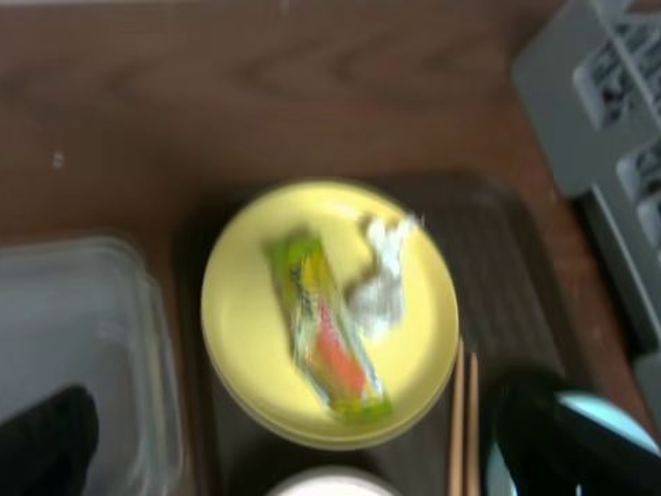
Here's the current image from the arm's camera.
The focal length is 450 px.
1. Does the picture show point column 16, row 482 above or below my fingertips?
below
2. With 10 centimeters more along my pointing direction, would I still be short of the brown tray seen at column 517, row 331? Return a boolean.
true
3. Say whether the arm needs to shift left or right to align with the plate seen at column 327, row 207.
right
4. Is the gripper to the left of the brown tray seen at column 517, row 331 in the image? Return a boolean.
true
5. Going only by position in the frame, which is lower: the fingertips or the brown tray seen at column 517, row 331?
the fingertips
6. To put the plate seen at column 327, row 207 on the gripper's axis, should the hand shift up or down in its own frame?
down
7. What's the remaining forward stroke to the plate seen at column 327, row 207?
25.4 centimeters
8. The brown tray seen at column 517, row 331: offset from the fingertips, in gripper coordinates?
right 17.9 centimeters, then down 14.4 centimeters, then forward 22.0 centimeters
